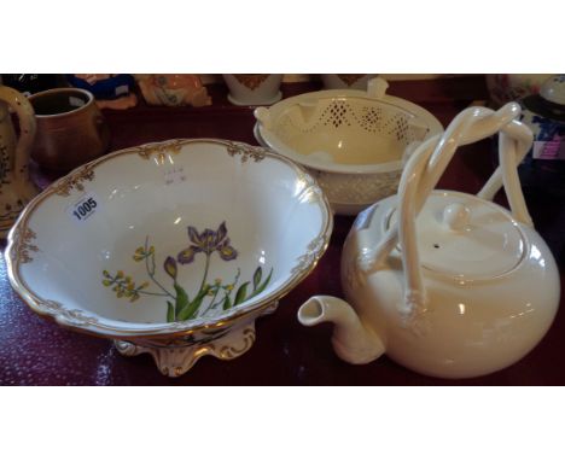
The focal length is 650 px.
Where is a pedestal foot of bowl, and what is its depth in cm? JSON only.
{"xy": [193, 351], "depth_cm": 54.1}
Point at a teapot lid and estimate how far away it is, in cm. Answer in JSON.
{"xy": [466, 237], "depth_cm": 49.9}
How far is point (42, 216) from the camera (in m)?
0.543
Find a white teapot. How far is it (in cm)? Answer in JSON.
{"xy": [446, 264], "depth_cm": 47.9}
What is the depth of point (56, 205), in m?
0.557
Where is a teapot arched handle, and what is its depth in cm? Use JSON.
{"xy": [435, 168], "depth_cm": 42.5}
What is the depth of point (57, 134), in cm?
70.3
